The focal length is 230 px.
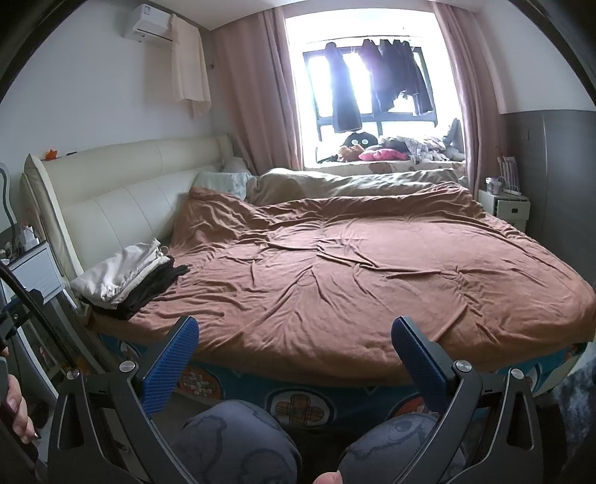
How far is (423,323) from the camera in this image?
357mm

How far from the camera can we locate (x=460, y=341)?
28.3cm

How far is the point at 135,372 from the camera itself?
0.231ft

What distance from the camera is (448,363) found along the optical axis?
0.066 metres

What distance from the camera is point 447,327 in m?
0.320

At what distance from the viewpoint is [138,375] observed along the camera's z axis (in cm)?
6.8

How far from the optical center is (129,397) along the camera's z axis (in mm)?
54

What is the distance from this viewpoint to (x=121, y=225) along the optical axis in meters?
0.805

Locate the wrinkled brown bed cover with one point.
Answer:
(335, 268)
